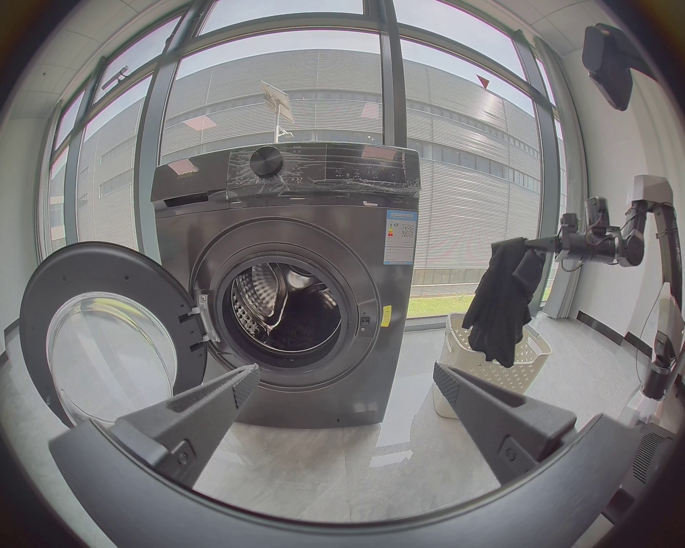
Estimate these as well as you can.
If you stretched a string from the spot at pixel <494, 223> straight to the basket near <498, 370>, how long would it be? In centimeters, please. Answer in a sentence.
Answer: As the crow flies, the spot at pixel <494, 223> to the basket near <498, 370> is 107 centimeters.
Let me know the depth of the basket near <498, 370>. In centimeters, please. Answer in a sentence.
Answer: The basket near <498, 370> is at a depth of 43 centimeters.
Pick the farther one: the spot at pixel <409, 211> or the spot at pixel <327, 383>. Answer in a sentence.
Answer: Of the spot at pixel <409, 211> and the spot at pixel <327, 383>, the camera is farther from the spot at pixel <327, 383>.
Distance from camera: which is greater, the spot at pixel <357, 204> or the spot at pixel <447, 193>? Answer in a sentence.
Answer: Of the spot at pixel <357, 204> and the spot at pixel <447, 193>, the more remote from the camera is the spot at pixel <447, 193>.
